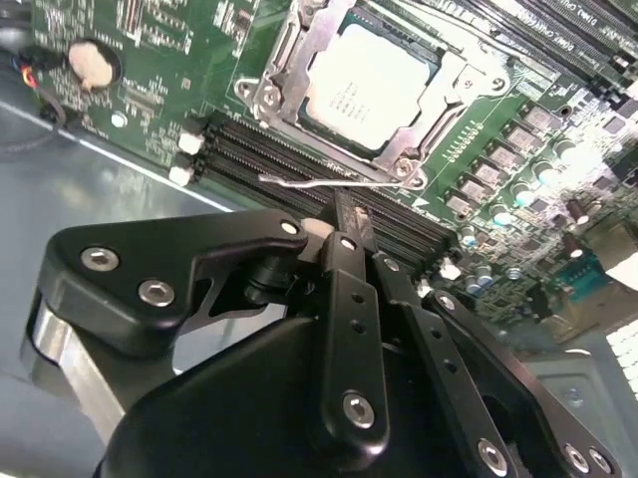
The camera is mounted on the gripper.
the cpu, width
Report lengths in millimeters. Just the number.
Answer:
48
